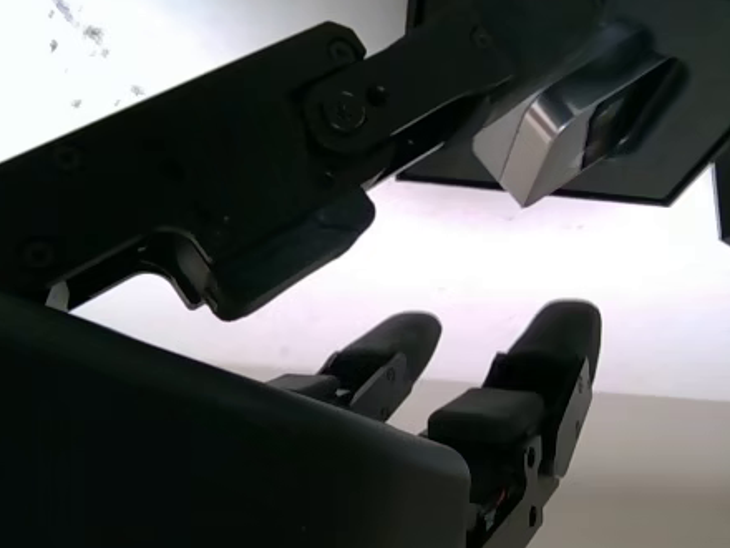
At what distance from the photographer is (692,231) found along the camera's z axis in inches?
11.52

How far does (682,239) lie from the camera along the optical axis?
11.89 inches

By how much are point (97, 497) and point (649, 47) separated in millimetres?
137

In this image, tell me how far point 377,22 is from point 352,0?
0.034 ft

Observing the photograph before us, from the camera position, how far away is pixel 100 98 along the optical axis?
242mm

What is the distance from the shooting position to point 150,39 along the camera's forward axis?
8.23 inches

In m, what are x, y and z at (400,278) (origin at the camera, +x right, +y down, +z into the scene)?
(0.021, 0.003, 0.374)

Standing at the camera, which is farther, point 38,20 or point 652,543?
point 652,543

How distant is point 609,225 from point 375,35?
0.504 ft

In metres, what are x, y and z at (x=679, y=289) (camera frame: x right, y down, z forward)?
(0.180, 0.009, 0.359)

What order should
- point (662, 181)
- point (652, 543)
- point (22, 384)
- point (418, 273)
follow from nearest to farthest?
point (22, 384), point (662, 181), point (418, 273), point (652, 543)

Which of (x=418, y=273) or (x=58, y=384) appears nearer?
(x=58, y=384)

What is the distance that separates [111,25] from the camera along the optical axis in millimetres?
205

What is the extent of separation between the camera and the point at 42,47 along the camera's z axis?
21.8 cm

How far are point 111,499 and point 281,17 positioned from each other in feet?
0.544

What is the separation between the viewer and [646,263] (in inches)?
12.87

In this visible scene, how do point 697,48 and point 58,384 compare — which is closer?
point 58,384

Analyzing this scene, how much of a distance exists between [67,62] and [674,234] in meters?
0.260

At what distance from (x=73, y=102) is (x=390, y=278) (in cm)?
18.8

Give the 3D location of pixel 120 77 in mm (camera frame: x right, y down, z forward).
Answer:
(-82, -67, 229)

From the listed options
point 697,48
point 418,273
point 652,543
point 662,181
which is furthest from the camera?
point 652,543

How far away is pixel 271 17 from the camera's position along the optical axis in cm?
19.4

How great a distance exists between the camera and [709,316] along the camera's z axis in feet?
1.310
